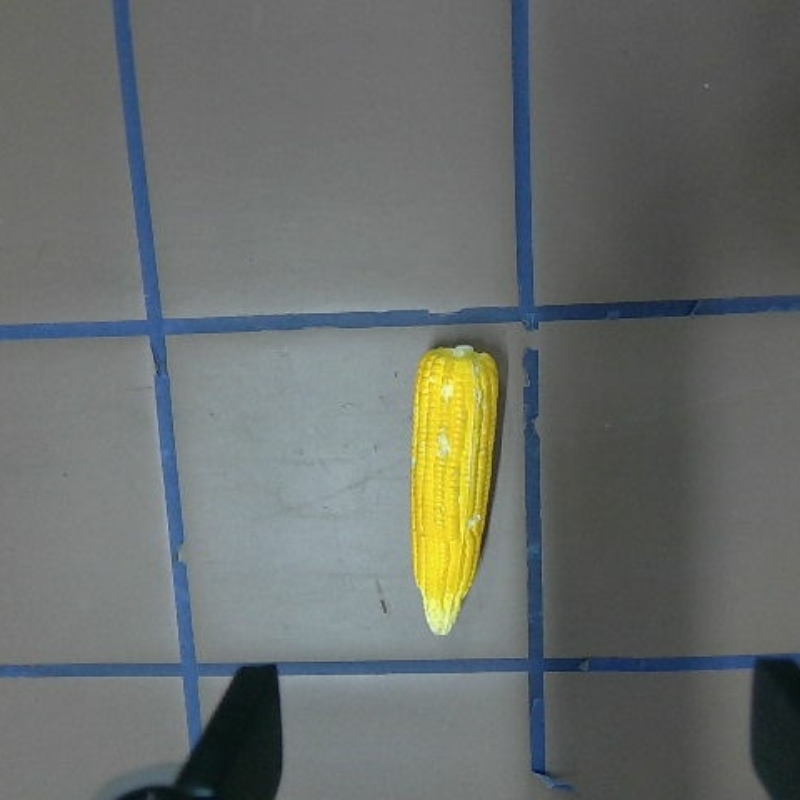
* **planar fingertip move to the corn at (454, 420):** 1.2 cm to the left and 1.5 cm up
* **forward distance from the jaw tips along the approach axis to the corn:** 28.8 cm
